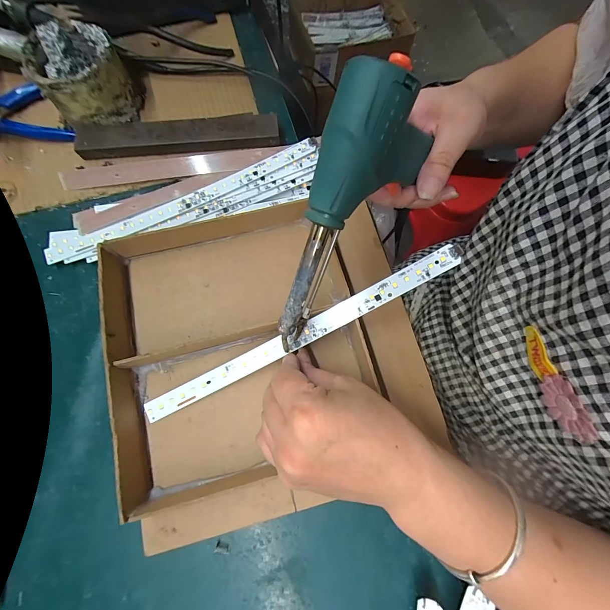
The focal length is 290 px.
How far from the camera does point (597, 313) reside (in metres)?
0.150

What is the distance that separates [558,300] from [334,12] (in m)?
1.229

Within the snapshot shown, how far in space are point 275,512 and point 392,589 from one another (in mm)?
104

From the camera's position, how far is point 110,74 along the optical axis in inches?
11.04

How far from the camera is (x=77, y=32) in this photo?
11.41 inches

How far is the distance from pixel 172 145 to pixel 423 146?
24.8cm

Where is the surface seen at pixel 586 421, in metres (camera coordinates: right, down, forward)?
(0.160, 0.066, 0.167)

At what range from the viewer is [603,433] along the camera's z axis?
0.161 m

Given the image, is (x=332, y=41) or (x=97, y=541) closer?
(x=97, y=541)

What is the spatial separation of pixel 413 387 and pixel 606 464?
0.120 metres

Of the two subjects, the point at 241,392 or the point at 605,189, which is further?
the point at 241,392

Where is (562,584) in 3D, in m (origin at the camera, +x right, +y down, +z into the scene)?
(0.141, 0.153, 0.160)

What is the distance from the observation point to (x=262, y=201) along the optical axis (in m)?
0.299

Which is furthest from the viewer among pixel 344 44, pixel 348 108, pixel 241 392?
pixel 344 44

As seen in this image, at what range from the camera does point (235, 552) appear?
0.748 ft

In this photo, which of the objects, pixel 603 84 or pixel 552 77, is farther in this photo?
pixel 552 77

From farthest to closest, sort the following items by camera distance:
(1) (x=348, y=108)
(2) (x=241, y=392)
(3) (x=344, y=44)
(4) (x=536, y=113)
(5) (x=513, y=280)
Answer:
(3) (x=344, y=44) → (4) (x=536, y=113) → (2) (x=241, y=392) → (5) (x=513, y=280) → (1) (x=348, y=108)

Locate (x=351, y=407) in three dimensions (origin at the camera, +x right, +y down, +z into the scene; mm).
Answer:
(27, 59, 168)

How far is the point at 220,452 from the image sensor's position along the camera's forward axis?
244 mm

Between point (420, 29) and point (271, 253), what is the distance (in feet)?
5.418

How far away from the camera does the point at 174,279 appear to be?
0.924 ft

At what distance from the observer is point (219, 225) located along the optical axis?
0.272m

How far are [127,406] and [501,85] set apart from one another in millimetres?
399
